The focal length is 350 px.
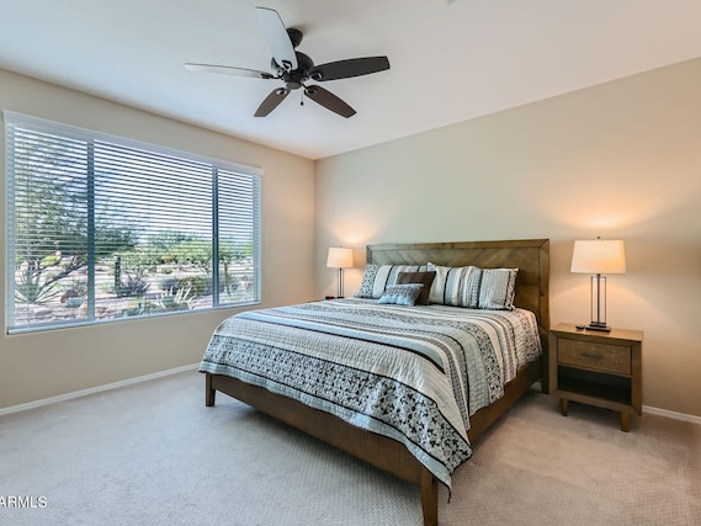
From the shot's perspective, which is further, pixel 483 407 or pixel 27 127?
pixel 27 127

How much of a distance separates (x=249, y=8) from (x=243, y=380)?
2.37 metres

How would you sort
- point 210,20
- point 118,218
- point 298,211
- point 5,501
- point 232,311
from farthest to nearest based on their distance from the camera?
point 298,211
point 232,311
point 118,218
point 210,20
point 5,501

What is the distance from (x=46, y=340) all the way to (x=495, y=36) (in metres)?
4.13

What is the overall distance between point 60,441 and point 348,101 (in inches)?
134

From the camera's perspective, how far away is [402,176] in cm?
427

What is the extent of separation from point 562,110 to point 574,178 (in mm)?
621

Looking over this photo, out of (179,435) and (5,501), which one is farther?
(179,435)

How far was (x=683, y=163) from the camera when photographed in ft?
8.56

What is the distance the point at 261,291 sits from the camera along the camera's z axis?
4.57 m

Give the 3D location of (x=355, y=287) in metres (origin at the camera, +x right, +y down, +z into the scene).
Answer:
(0.06, 0.34, 4.84)

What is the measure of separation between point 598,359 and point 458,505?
1591 mm

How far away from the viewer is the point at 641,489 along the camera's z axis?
5.93ft

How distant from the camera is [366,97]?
10.4 ft

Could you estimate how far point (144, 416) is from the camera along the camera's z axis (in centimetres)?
266

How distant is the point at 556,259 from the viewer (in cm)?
317

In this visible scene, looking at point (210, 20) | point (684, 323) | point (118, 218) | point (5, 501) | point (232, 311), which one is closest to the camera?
point (5, 501)

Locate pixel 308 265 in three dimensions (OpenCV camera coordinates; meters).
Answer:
(-0.63, 0.04, 5.24)

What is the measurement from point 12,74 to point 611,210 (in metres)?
4.96

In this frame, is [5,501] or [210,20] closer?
[5,501]

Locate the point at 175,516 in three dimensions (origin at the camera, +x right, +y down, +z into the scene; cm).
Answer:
(-82, 119, 163)

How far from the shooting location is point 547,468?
1995 millimetres

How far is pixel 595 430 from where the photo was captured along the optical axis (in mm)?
2430
